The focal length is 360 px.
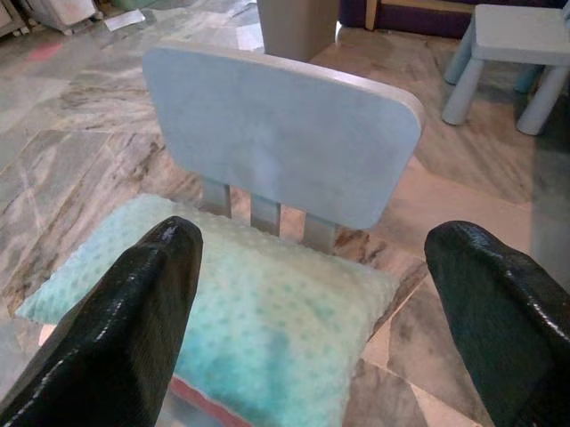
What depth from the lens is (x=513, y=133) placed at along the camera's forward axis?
125.0 centimetres

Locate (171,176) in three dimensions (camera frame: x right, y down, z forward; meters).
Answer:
(-0.383, -0.109, 1.213)

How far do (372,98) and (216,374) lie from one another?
12.79 inches

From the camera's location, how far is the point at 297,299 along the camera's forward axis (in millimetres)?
420

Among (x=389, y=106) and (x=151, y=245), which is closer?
(x=151, y=245)

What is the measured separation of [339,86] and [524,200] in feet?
3.138

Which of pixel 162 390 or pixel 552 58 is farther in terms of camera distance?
pixel 552 58

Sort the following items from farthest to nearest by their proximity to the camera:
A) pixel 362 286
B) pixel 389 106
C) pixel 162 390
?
pixel 362 286, pixel 389 106, pixel 162 390

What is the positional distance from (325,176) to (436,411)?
625 millimetres

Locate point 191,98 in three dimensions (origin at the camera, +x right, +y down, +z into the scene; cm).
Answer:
(-12.1, -14.2, 46.5)

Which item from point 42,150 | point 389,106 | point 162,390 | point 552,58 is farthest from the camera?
point 42,150

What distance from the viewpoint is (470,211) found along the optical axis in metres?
1.057

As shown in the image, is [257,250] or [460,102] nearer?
[257,250]

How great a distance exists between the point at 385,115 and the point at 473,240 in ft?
0.996

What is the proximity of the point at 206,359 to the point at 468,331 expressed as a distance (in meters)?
0.355

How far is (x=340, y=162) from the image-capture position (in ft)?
1.387

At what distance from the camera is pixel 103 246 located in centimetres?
49.2

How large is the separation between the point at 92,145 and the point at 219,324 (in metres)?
1.199

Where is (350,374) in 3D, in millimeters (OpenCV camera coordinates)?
(66, 172, 377)

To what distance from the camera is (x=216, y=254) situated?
18.04 inches

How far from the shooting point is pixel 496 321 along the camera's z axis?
0.072 meters

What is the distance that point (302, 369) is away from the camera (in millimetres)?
372

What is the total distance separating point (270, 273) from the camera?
1.449 feet
